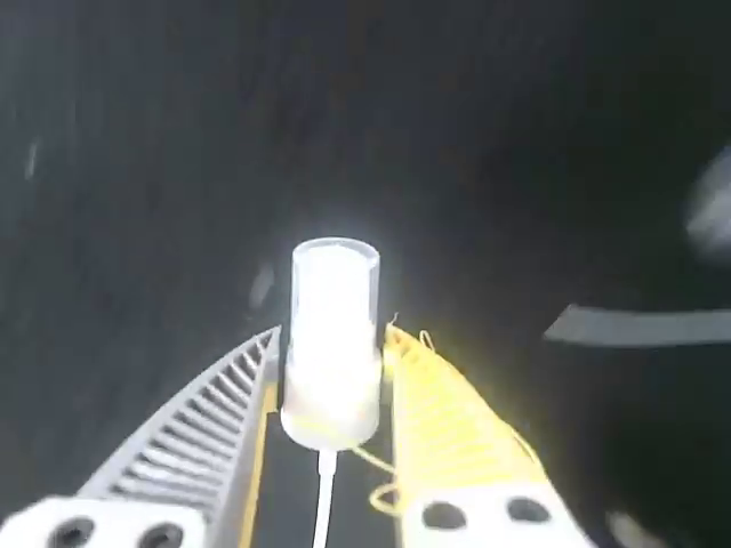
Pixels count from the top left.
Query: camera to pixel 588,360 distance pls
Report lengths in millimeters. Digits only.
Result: 240
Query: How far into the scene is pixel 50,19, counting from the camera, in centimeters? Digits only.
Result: 31.0
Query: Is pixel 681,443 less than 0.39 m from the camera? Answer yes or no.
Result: yes
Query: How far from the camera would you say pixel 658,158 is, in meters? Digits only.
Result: 0.235
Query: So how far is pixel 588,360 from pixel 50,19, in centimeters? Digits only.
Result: 35.4
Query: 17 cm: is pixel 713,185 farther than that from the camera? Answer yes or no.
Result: yes
